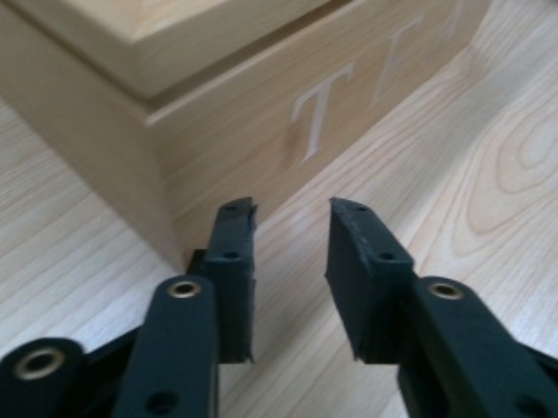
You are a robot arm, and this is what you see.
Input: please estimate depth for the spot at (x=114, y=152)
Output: The spot at (x=114, y=152) appears at a camera distance of 10.0 cm.
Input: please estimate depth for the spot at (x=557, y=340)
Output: The spot at (x=557, y=340) appears at a camera distance of 13.3 cm.
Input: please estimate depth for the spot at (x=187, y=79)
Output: The spot at (x=187, y=79) appears at a camera distance of 7.6 cm.
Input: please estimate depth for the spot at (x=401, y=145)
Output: The spot at (x=401, y=145) appears at a camera distance of 18.3 cm.
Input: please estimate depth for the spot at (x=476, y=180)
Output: The spot at (x=476, y=180) appears at a camera distance of 17.4 cm.
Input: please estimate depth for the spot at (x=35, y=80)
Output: The spot at (x=35, y=80) appears at a camera distance of 11.4 cm.
